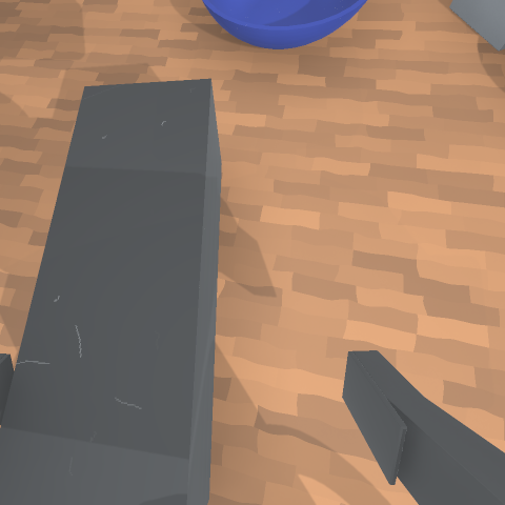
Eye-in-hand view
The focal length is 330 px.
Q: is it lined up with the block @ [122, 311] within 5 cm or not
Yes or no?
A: yes
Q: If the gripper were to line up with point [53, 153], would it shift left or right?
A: left
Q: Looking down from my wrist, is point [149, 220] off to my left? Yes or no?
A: yes
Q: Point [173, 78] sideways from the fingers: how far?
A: left by 1.5 cm
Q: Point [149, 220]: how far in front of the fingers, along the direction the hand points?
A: approximately 2.3 cm
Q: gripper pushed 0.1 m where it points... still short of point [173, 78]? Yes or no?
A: yes
